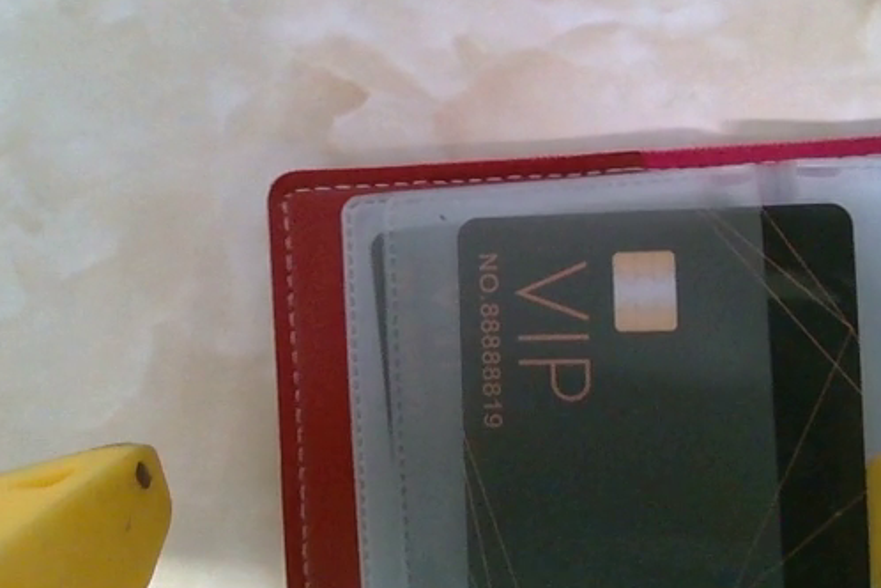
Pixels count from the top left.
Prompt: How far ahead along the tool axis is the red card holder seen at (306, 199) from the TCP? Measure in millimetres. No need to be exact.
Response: 34

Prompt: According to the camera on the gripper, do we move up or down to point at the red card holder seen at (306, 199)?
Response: up

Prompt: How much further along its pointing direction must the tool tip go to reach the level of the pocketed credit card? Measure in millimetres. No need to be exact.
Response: 10

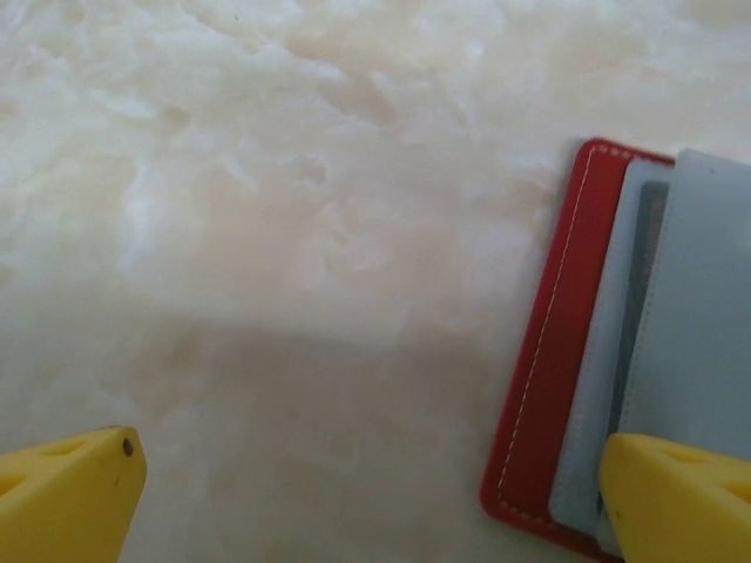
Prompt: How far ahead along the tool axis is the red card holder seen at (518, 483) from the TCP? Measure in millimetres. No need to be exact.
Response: 8

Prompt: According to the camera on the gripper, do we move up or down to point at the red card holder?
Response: down

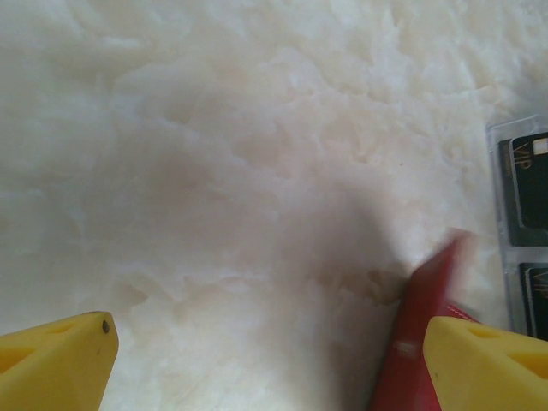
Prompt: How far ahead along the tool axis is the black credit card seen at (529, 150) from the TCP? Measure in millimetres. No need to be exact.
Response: 183

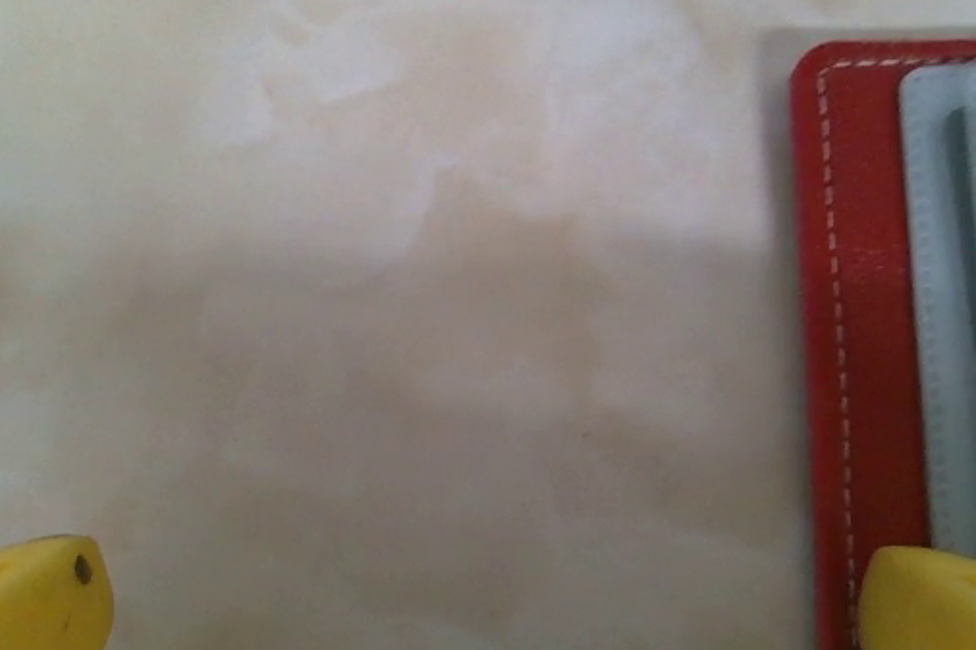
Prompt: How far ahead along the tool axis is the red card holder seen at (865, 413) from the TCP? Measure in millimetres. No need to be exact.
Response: 11

